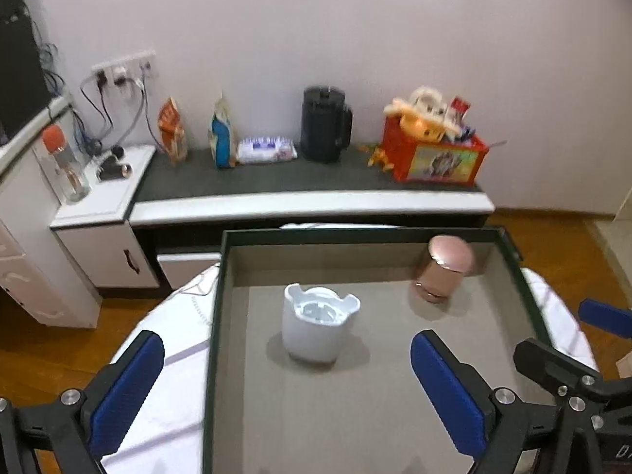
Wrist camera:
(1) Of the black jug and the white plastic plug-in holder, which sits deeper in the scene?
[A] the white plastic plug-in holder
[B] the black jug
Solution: [B]
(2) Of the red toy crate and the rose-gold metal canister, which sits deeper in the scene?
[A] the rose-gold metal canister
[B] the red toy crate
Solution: [B]
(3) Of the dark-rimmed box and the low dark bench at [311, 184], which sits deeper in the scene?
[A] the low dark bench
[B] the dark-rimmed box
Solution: [A]
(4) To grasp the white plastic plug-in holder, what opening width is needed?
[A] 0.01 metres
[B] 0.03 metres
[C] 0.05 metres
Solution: [C]
